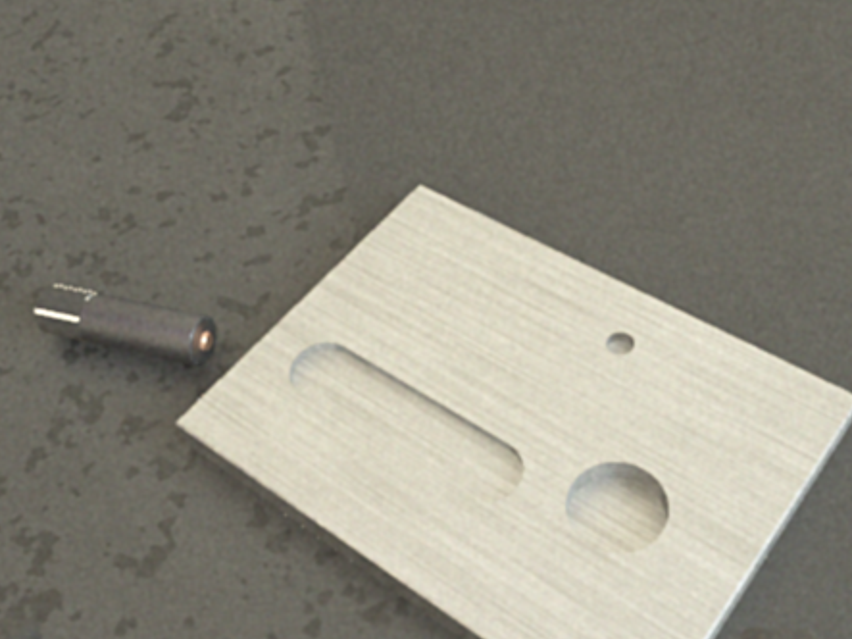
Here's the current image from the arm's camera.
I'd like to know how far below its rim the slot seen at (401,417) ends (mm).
3 mm

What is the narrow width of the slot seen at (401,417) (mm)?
18 mm

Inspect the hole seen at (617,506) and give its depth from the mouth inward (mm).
7 mm

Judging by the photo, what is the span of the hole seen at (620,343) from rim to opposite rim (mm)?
8 mm

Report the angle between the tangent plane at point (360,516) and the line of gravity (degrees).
90 degrees

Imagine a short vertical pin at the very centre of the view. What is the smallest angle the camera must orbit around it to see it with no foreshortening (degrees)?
51 degrees

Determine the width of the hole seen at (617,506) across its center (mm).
24 mm

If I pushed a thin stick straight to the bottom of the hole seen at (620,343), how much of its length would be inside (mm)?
4 mm

